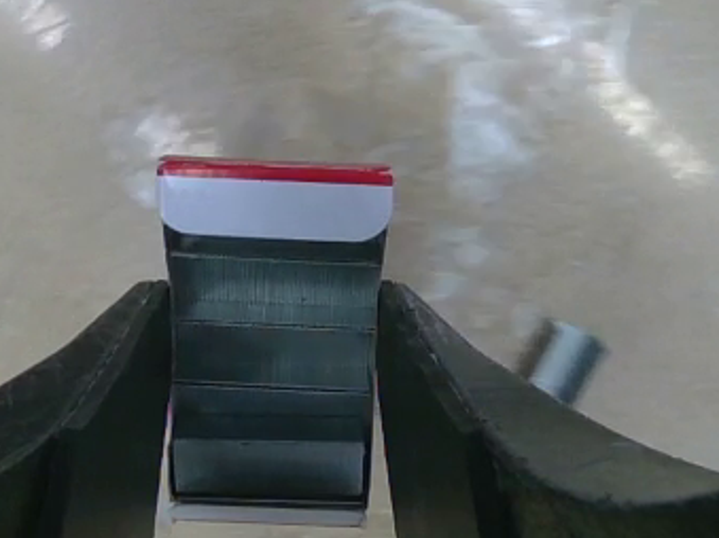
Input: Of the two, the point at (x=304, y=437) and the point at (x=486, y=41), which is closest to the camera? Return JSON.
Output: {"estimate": "point at (x=304, y=437)"}
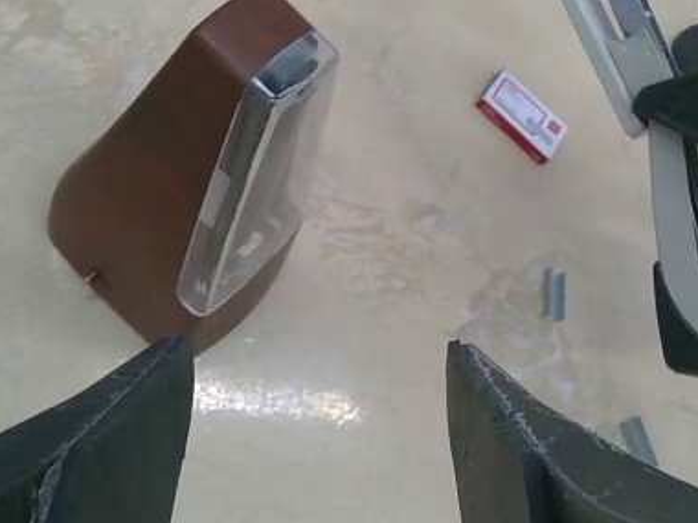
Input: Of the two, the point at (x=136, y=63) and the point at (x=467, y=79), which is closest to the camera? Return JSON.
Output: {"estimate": "point at (x=136, y=63)"}
